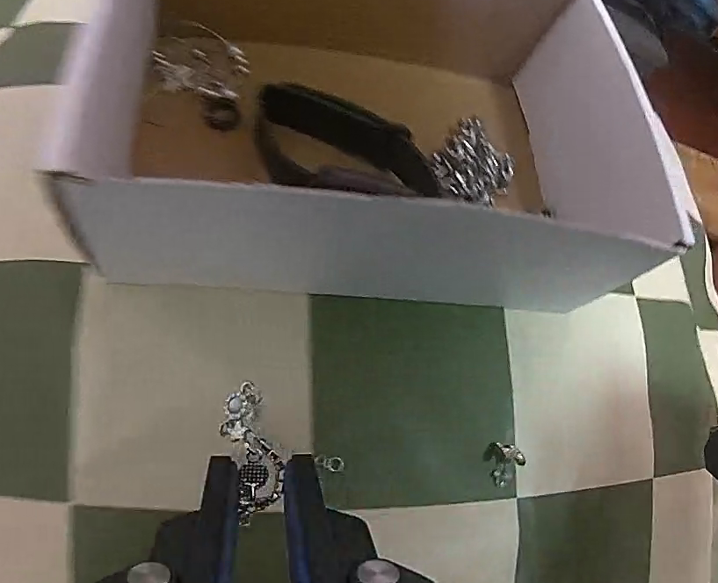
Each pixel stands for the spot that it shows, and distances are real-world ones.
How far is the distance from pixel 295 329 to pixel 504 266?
0.231 feet

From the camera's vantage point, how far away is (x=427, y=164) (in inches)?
7.34

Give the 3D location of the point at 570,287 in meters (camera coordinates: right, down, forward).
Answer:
(0.074, -0.002, 0.178)

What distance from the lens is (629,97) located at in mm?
171

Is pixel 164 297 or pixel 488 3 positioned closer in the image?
pixel 164 297

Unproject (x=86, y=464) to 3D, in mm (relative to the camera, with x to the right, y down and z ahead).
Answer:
(-82, 53, 144)

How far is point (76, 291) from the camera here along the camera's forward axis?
160 millimetres

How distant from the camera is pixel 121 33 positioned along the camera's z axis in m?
0.137

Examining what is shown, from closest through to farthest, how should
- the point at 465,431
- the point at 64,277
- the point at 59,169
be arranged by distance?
1. the point at 59,169
2. the point at 64,277
3. the point at 465,431

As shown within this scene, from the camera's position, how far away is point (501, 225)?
5.13 inches

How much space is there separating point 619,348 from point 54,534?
0.226m

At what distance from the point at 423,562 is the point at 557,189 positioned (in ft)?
0.508

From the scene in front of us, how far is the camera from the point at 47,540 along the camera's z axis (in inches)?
5.21

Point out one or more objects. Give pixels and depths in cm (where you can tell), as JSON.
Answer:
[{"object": "open cardboard box", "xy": [342, 251], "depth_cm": 14.7}, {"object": "small silver charm", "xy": [504, 462], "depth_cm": 18.2}, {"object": "black strap", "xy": [333, 133], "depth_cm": 19.7}, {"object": "silver pendant", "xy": [254, 466]}]

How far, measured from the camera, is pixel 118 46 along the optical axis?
0.445 ft

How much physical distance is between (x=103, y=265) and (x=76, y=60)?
63 millimetres

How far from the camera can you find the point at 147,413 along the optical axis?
0.507 ft

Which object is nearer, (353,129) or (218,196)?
(218,196)
